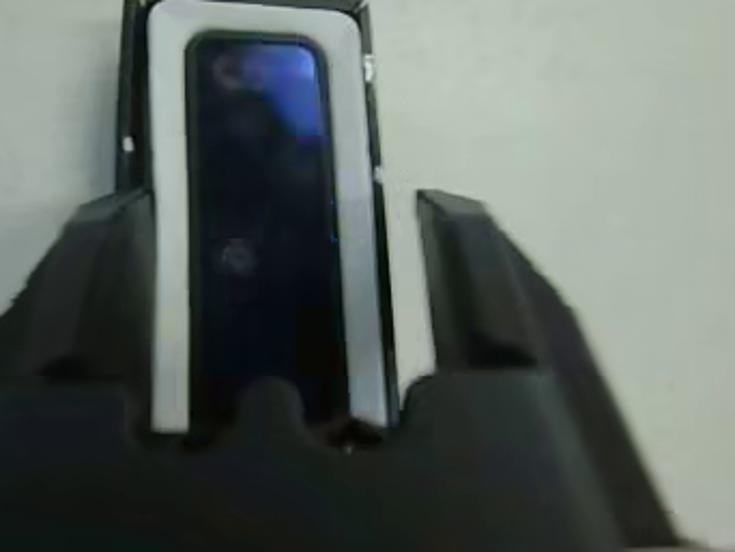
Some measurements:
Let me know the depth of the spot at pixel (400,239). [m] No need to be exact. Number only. 0.14
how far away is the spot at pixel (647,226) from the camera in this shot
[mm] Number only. 161
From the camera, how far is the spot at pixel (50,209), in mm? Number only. 121
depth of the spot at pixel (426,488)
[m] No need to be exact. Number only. 0.05
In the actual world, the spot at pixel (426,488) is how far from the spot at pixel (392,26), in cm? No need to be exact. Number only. 12
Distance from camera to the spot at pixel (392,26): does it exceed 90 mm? Yes
